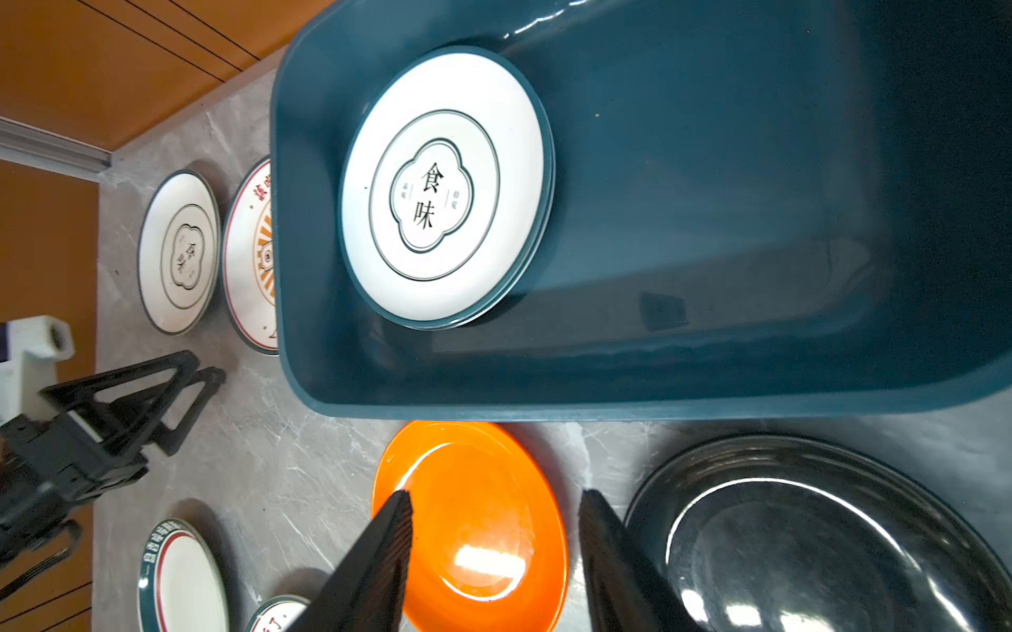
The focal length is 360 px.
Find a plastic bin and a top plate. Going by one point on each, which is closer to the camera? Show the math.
Plastic bin: at (771, 266), depth ≈ 18.0 cm
Top plate: at (181, 231), depth ≈ 43.3 cm
Depths: 18.0 < 43.3
Closer: plastic bin
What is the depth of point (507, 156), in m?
0.22
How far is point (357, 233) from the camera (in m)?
0.27
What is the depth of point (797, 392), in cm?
12.4
